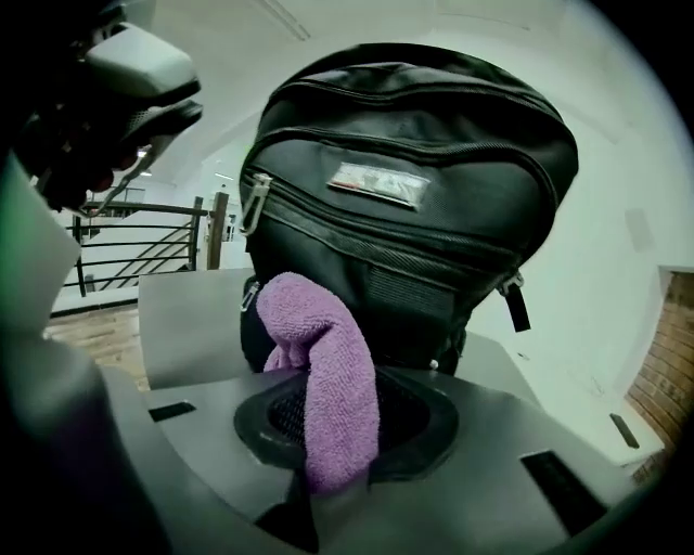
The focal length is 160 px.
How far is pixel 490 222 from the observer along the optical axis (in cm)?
6.1

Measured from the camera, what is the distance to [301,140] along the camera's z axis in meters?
0.102

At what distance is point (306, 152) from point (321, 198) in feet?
0.160

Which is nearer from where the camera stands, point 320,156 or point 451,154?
point 451,154

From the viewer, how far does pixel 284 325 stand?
69mm

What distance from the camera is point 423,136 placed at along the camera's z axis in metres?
0.084

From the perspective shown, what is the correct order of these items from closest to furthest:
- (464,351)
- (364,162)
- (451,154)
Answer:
(451,154), (364,162), (464,351)

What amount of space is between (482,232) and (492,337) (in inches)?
30.55

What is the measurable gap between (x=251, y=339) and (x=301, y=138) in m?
0.231

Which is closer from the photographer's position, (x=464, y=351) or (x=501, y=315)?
(x=464, y=351)

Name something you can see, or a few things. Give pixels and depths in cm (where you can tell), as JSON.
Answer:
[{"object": "purple terry cloth", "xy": [317, 352]}, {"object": "black fabric backpack", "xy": [412, 196], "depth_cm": 7.9}]

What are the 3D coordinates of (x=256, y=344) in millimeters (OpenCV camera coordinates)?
(-122, 85, 185)

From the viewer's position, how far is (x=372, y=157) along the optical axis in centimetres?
9.6

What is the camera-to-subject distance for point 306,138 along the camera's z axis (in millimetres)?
103

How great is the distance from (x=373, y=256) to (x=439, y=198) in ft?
0.153

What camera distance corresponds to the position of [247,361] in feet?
0.787

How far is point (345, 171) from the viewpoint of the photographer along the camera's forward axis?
3.83 inches

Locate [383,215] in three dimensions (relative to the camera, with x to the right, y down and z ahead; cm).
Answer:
(1.6, -3.3, 8.0)
